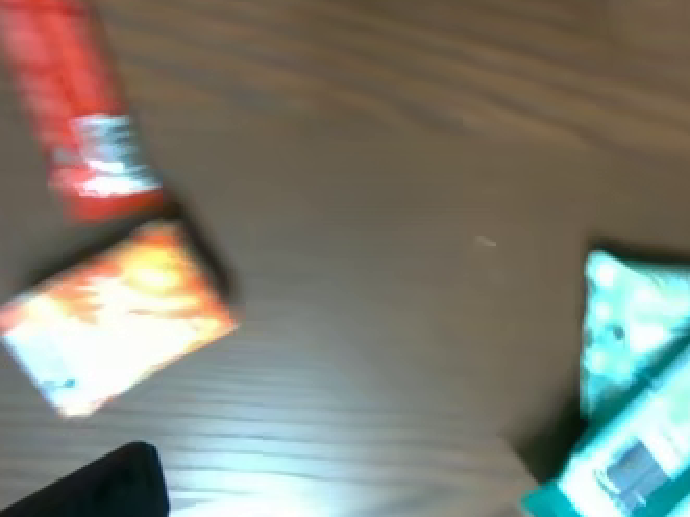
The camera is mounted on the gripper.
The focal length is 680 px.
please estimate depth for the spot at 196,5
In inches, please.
12.2 inches
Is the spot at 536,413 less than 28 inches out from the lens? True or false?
true
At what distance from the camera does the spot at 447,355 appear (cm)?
33.8 centimetres
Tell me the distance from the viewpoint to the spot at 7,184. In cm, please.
31.1 centimetres
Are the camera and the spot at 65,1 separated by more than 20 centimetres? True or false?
true
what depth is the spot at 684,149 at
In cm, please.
33.9 centimetres
